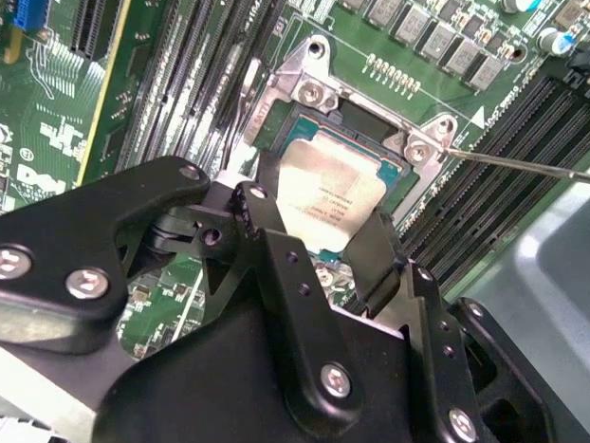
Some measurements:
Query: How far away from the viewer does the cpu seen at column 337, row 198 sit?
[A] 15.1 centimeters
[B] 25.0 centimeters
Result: [A] 15.1 centimeters
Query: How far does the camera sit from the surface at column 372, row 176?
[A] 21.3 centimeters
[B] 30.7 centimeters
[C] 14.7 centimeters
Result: [C] 14.7 centimeters
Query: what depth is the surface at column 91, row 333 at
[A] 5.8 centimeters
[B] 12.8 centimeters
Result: [A] 5.8 centimeters
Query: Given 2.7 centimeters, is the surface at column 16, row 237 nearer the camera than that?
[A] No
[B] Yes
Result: [A] No
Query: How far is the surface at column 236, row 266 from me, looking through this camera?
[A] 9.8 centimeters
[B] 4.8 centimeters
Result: [A] 9.8 centimeters
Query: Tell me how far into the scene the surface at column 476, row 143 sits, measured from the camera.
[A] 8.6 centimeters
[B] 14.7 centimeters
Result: [B] 14.7 centimeters
